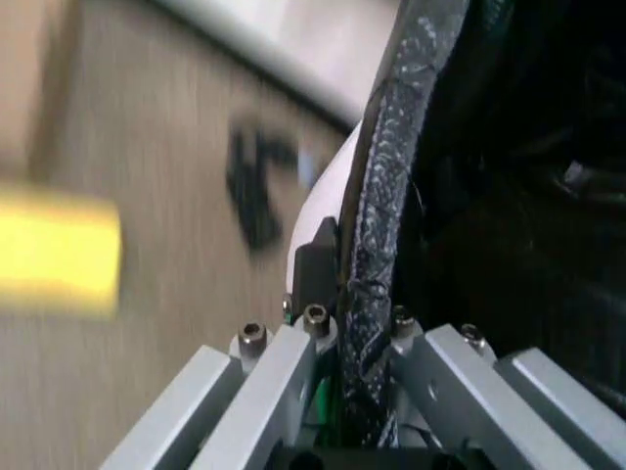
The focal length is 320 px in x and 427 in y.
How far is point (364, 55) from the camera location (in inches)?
18.22

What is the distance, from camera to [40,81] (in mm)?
308

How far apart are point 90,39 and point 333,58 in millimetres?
311

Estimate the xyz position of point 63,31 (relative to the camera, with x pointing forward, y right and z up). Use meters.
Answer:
(0.339, -0.272, 0.167)

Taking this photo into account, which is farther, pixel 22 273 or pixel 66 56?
pixel 66 56

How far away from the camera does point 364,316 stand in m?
0.086

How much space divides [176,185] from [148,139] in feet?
0.168

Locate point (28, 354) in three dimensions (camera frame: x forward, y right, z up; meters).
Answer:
(0.276, -0.251, -0.078)

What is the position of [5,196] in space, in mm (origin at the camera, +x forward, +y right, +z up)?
(286, -281, 28)

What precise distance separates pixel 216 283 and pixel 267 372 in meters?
0.325

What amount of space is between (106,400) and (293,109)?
371 millimetres

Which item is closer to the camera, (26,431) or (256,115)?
(26,431)

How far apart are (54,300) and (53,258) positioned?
0.097ft

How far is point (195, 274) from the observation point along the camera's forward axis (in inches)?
14.52

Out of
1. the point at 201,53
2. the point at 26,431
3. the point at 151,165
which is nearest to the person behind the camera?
the point at 26,431

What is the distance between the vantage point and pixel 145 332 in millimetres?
326

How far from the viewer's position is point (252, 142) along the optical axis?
0.445m

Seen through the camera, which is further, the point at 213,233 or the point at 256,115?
the point at 256,115

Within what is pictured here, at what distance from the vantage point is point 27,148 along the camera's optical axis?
29.7 cm

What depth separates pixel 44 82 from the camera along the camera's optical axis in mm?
314

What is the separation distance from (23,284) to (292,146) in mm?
333

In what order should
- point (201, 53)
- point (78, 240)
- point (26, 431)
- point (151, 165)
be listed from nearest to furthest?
point (26, 431), point (78, 240), point (151, 165), point (201, 53)

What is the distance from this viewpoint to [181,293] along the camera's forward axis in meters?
0.355
